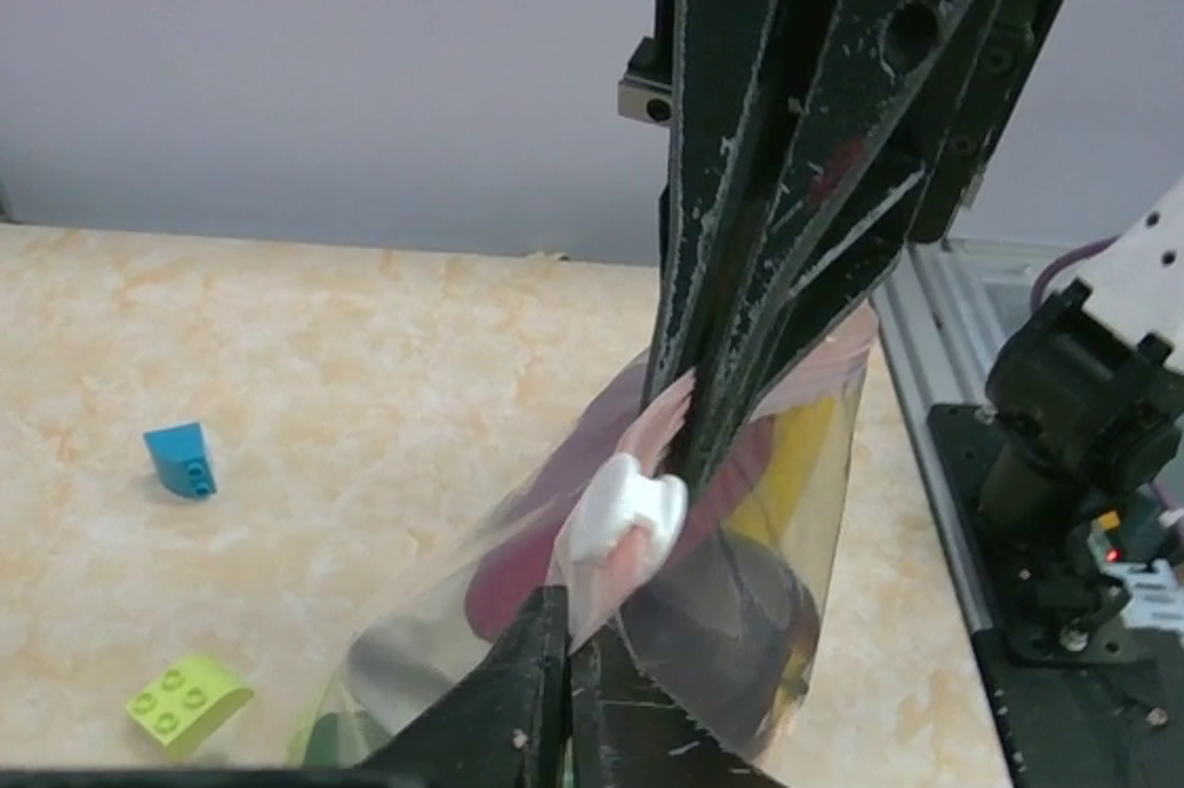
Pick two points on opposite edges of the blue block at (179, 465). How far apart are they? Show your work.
Actual size ≈ 4.0 cm
Opposite edges: (171, 428), (187, 496)
Size in the image = √((187 − 171)² + (496 − 428)²) = 70 px
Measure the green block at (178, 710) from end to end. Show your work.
Actual size ≈ 4.2 cm
Opposite edges: (152, 736), (222, 669)
Size in the image = √((222 − 152)² + (736 − 669)²) = 97 px
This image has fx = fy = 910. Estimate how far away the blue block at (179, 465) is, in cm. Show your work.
Depth = focal length × actual size ÷ size in the image = 910 × 4.0 ÷ 70 = 52.0 cm
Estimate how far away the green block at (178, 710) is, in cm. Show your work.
Depth = focal length × actual size ÷ size in the image = 910 × 4.2 ÷ 97 = 39.4 cm
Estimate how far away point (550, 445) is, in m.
0.577
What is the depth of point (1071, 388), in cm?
43.6
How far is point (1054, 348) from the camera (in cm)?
44.3
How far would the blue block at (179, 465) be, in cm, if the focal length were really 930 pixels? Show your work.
Depth = focal length × actual size ÷ size in the image = 930 × 4.0 ÷ 70 = 53.1 cm
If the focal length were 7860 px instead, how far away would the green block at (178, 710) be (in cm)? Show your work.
Depth = focal length × actual size ÷ size in the image = 7860 × 4.2 ÷ 97 = 340.3 cm
